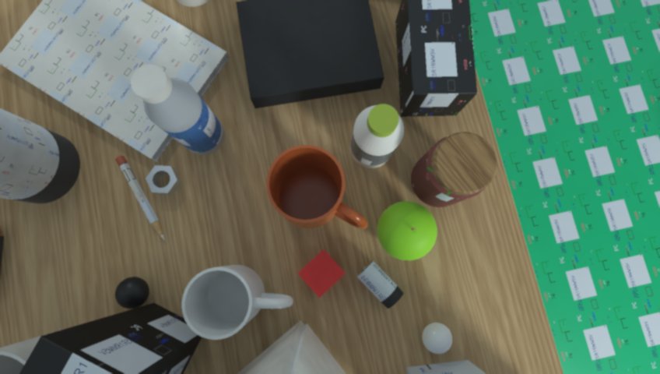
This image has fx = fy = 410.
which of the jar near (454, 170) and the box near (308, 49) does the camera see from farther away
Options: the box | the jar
the box
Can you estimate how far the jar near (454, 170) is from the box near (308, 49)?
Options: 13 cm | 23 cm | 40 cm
23 cm
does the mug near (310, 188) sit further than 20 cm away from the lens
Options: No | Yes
Yes
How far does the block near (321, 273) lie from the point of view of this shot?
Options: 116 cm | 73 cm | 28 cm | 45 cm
45 cm
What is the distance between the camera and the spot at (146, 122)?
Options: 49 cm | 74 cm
49 cm
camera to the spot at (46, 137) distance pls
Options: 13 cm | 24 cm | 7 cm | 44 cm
44 cm
